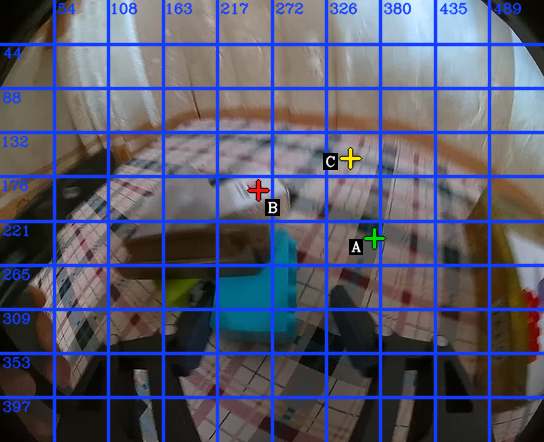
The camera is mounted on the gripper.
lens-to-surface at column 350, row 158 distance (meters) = 0.242
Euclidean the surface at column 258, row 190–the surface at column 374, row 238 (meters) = 0.102
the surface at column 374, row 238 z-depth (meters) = 0.157
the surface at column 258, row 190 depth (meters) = 0.167
